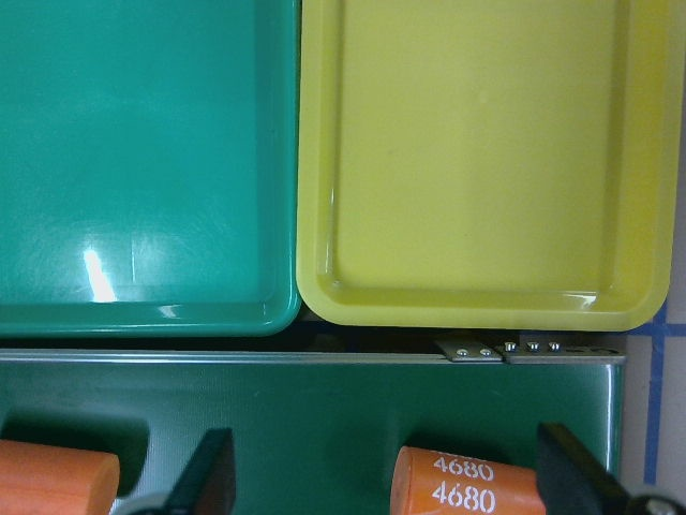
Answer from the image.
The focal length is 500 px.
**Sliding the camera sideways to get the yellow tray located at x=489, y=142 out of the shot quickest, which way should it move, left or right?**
left

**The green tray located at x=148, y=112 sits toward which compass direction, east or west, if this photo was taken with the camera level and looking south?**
east

